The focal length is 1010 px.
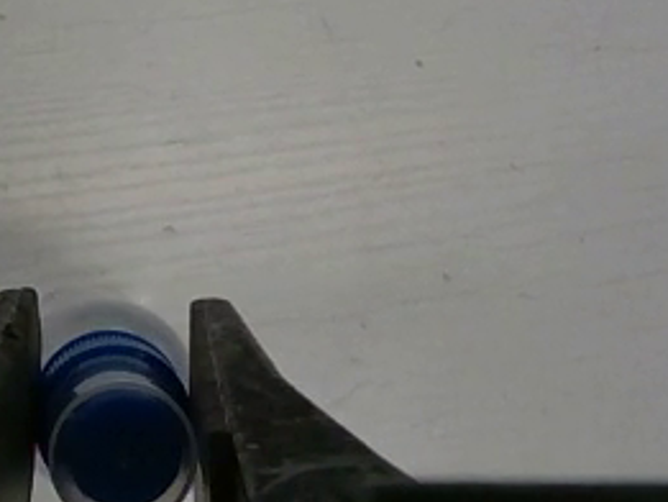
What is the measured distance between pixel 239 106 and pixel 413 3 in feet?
0.176

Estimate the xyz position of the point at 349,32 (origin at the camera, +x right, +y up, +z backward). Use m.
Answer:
(0.004, 0.056, -0.259)

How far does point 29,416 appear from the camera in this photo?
0.433 ft

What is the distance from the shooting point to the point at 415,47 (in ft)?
0.867

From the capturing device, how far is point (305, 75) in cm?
25.5

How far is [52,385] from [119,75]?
0.412 ft

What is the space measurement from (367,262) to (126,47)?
8.1 centimetres

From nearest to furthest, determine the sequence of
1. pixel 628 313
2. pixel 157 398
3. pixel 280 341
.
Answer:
pixel 157 398 < pixel 280 341 < pixel 628 313

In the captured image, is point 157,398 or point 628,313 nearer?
point 157,398

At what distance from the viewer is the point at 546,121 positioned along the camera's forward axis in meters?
0.275

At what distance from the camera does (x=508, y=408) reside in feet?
0.890

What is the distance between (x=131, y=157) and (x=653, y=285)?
0.143 metres

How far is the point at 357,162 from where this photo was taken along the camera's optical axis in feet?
0.850

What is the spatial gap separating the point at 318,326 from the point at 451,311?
0.116ft

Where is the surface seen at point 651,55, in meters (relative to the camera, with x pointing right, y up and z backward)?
(0.084, 0.053, -0.285)

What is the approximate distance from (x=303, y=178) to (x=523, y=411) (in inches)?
3.27

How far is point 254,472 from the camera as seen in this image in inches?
3.30

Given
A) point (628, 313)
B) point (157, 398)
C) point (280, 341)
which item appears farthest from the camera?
point (628, 313)

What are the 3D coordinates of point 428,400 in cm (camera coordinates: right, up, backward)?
(2.3, -3.8, -26.4)

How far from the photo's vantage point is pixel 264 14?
252 millimetres

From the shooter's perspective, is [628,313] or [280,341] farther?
[628,313]

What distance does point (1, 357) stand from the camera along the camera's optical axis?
11.2 centimetres

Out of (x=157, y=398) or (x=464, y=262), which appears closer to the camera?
(x=157, y=398)
